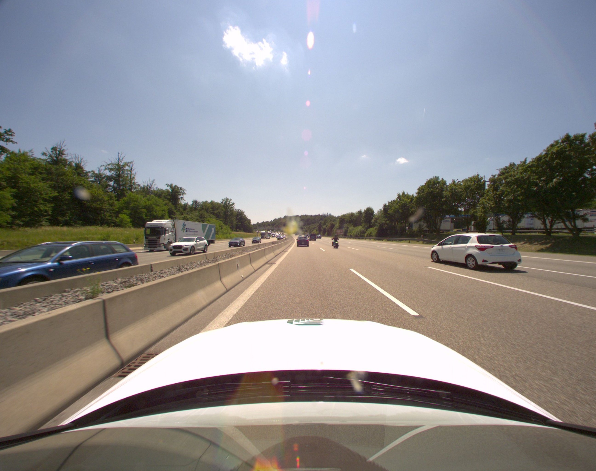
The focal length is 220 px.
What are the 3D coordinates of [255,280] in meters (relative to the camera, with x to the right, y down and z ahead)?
(-1.60, 1.57, 7.67)

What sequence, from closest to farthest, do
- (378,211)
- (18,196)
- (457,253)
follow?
(457,253)
(18,196)
(378,211)

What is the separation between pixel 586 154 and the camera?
18.2 m

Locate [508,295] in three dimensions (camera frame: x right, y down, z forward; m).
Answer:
(4.86, 1.42, 5.25)

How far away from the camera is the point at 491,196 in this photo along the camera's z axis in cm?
2902

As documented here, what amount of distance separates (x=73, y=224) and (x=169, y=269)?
2013 inches

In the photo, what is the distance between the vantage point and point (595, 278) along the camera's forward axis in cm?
679

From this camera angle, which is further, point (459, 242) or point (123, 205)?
point (123, 205)

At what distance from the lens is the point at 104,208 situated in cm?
4692

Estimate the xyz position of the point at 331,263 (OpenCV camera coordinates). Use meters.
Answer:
(1.57, 1.56, 12.06)

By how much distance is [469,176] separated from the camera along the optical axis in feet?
122

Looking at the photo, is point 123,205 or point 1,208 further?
point 123,205

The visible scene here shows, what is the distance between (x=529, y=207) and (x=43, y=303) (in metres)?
36.7

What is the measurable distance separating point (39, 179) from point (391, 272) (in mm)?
59194

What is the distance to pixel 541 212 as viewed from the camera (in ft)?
71.5

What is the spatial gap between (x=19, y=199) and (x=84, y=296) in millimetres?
49839

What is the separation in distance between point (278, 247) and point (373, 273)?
41.0 ft

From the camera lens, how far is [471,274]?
792cm

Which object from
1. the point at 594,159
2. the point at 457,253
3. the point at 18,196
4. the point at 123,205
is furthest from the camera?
the point at 123,205

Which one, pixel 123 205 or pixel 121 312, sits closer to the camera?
pixel 121 312

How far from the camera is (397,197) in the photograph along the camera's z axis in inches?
2265

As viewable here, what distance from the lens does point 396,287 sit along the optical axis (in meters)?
6.24

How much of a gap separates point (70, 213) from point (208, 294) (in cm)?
5480
